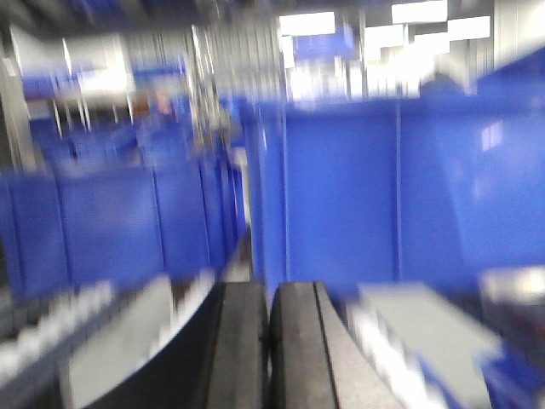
- Estimate the distance that separates the surface at (491, 254) and the surface at (20, 206). (Unit: centimetres) Format: JSON
- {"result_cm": 56.7}
- Could you estimate how far the surface at (20, 206) is from the camera in centimetres? Format: JSON
- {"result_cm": 57.4}
- Tell me how far into the scene the surface at (219, 234) sits, measured from the camera. (Unit: centimetres) Format: JSON
- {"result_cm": 62.7}
- Tell me which of the surface at (100, 249) and the surface at (512, 237) sits nearer to the lens. Format: JSON
- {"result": "surface at (512, 237)"}
- What is the distance between the camera and the surface at (491, 254) in centimetres? Format: JSON
- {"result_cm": 37.1}
- distance from camera to the surface at (301, 316) in centimetres? Format: JSON
- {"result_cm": 9.1}
- Give me the direct distance from the surface at (347, 337) to the surface at (301, 316). (Unit: centimetres) Format: JSON
- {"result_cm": 1.1}
- How distant is the surface at (512, 237) from the surface at (100, 249) in centimetres? Format: JSON
- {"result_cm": 49.3}
